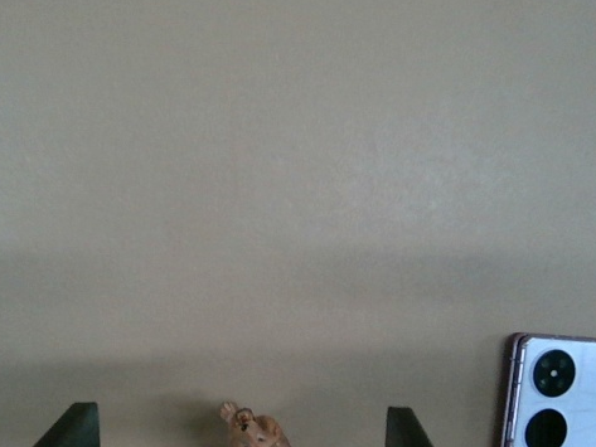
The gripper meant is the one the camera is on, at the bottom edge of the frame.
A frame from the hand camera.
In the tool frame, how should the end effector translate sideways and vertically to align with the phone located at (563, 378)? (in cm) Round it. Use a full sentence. To line the gripper up with the phone located at (563, 378) in its own frame, it should move 20 cm to the right and 4 cm down.
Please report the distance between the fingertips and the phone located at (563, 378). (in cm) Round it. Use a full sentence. The distance separating the phone located at (563, 378) from the fingertips is 26 cm.
